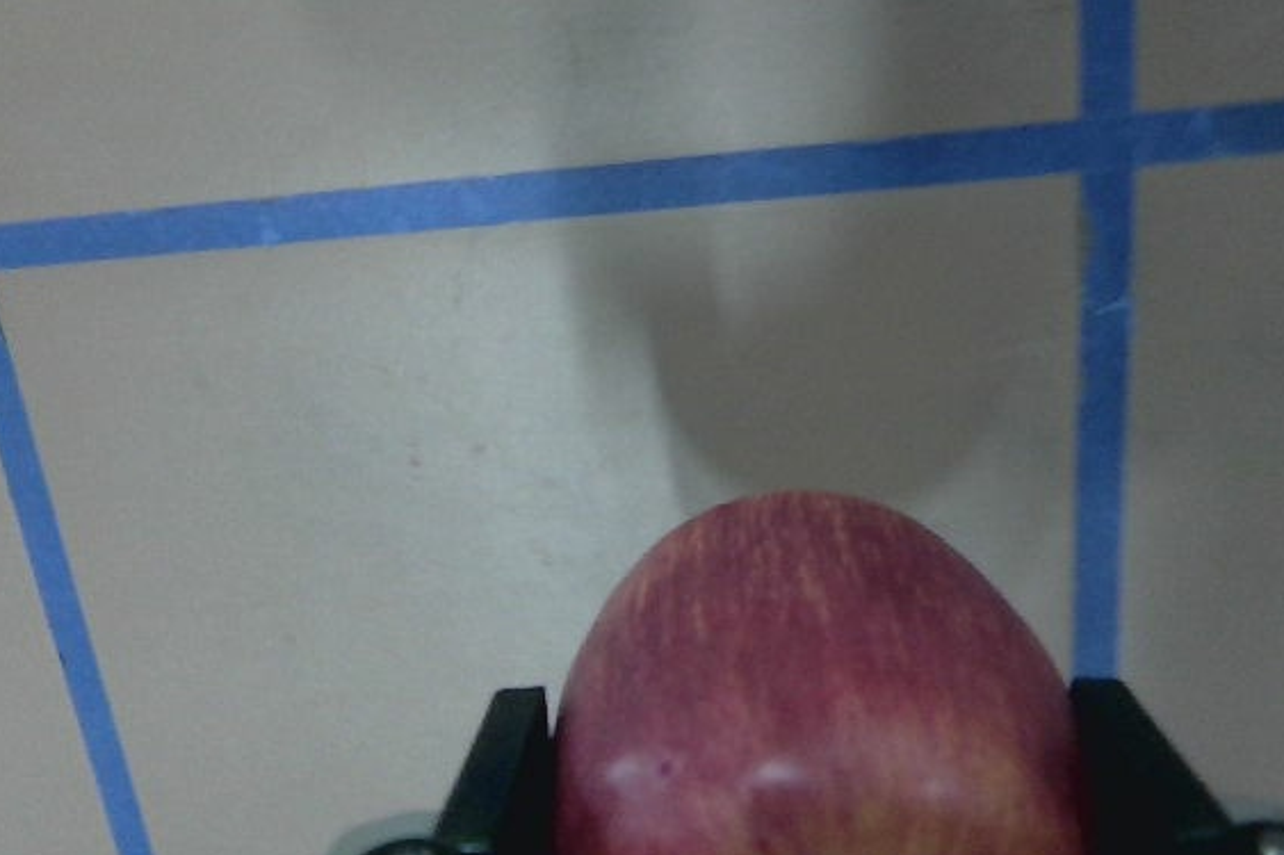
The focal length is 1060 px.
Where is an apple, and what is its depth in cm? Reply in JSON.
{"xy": [803, 703], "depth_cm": 12.2}
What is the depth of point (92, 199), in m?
0.210
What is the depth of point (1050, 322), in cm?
20.1
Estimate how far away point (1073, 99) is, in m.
0.191
